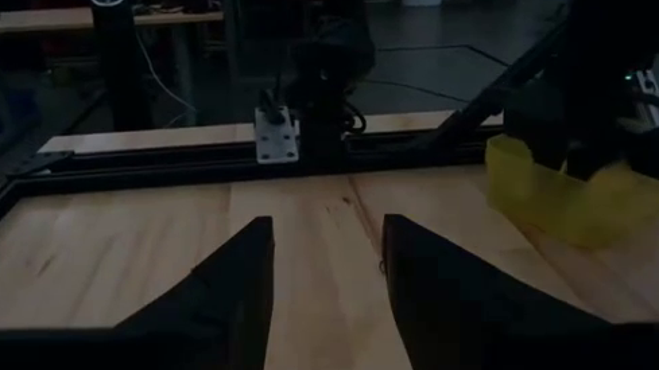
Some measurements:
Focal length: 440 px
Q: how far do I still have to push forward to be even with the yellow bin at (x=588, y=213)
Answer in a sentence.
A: The forward offset of the yellow bin at (x=588, y=213) from the gripper's fingertips along the approach axis is 24.0 centimeters.
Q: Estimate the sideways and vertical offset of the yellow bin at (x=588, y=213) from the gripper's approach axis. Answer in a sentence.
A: In the end effector's frame, pointing the fingers straight at the yellow bin at (x=588, y=213) calls for a shift of 24.7 centimeters to the right and 11.6 centimeters down.
